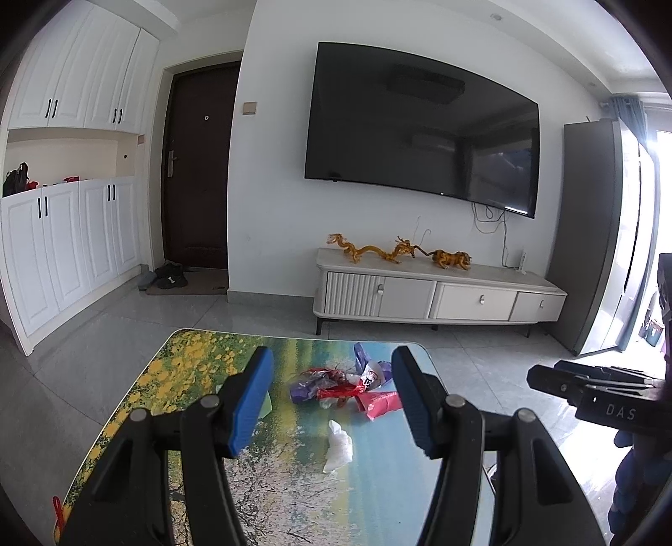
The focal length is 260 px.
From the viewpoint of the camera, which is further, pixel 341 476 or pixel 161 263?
pixel 161 263

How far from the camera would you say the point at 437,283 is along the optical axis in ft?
4.217

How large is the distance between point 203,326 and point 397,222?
1.266 metres

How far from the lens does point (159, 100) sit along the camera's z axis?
4.825 feet

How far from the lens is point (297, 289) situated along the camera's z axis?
1.606m

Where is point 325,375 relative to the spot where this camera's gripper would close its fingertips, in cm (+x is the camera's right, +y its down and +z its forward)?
(-1.1, 10.8, 25.1)

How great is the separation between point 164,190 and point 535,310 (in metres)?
3.179

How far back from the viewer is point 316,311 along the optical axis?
1.346 m

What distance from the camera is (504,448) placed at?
60mm

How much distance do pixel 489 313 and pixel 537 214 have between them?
89.8 cm

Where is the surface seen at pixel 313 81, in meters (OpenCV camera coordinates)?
(-0.113, -1.166, 1.154)

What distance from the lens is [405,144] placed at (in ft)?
4.018

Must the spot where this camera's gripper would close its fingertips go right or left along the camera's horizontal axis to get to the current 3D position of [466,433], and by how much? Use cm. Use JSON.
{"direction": "right", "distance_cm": 4.2}

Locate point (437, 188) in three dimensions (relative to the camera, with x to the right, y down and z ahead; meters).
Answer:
(0.596, -0.538, 1.320)

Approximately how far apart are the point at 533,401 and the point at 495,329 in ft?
2.399

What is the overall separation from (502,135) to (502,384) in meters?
1.463

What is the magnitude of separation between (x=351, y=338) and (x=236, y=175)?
3.798ft

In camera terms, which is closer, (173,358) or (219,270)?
(173,358)

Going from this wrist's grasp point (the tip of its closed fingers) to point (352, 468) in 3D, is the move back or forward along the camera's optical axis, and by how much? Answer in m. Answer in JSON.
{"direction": "forward", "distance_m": 0.141}

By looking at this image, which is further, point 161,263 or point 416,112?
point 161,263

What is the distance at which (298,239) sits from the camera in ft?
4.871

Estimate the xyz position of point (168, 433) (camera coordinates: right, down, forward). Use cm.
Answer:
(-5.6, 5.2, 6.4)

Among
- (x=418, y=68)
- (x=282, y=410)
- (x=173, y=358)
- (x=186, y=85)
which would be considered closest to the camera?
(x=282, y=410)

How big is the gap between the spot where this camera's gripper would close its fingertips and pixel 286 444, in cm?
26.2

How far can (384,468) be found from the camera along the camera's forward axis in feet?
0.892

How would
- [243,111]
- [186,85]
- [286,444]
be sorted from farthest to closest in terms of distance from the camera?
[186,85]
[243,111]
[286,444]

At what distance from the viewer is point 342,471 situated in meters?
0.267
